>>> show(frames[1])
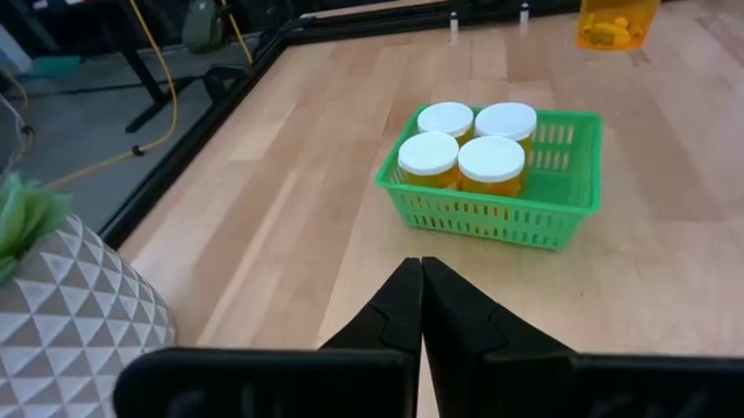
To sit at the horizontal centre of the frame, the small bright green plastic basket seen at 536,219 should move left.
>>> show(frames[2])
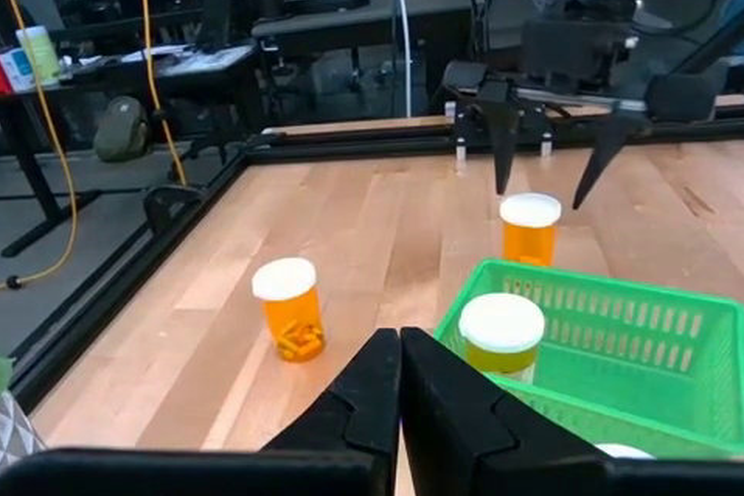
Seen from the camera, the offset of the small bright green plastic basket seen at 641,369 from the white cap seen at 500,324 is 10.6 cm to the right, 3.4 cm down and 4.3 cm forward.
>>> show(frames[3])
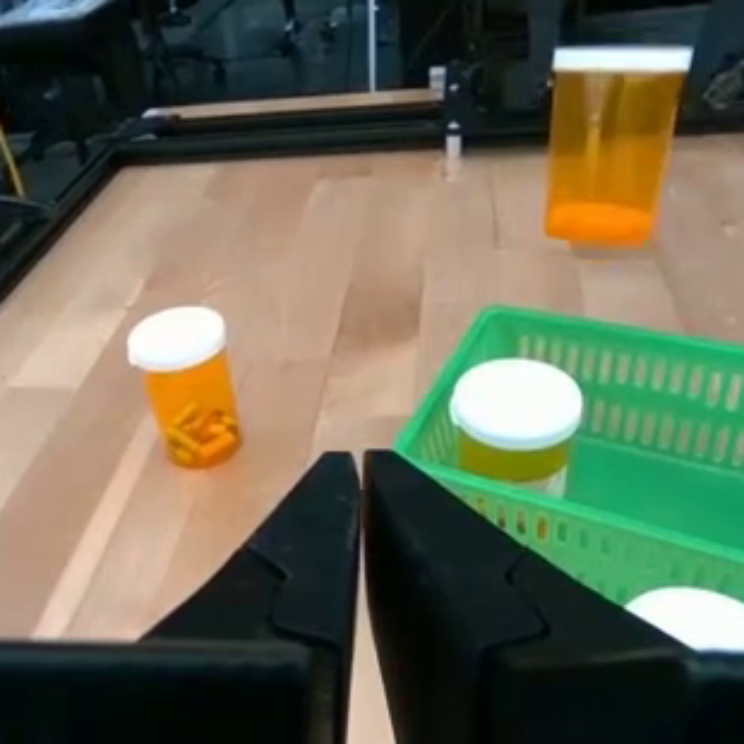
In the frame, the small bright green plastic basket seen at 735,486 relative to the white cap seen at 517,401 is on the right.
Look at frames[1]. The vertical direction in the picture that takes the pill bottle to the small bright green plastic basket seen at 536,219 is down.
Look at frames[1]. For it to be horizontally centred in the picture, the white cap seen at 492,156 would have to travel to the left.
